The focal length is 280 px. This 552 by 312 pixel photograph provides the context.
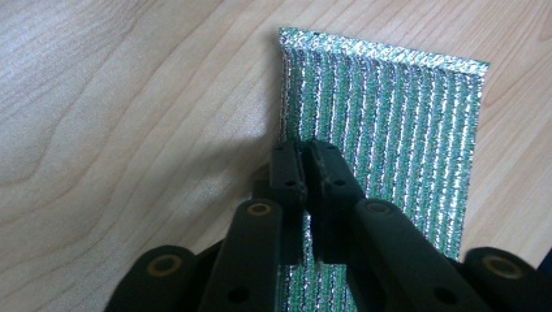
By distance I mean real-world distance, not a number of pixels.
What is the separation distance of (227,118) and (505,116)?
0.16 m

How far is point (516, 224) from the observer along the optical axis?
0.575 ft

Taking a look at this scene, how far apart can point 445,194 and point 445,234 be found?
21 mm

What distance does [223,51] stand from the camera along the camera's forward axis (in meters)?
0.10

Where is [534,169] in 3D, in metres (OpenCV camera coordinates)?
(0.161, 0.008, 0.175)

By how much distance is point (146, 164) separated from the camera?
9.8cm

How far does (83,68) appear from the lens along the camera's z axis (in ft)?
0.29

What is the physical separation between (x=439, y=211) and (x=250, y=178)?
0.09 meters

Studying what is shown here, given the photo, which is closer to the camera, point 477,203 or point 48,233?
point 48,233

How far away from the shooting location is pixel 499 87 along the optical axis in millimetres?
156

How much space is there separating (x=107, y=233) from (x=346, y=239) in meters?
0.08

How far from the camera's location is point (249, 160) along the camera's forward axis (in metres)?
0.11

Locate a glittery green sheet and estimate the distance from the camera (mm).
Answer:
[391,130], 116 mm

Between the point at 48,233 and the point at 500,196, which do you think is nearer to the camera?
the point at 48,233

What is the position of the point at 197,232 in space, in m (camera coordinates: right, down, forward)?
(-0.030, 0.029, 0.107)

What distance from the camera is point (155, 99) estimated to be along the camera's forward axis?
0.10 meters

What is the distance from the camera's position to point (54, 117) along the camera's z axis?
88mm

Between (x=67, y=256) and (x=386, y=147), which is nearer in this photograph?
(x=67, y=256)
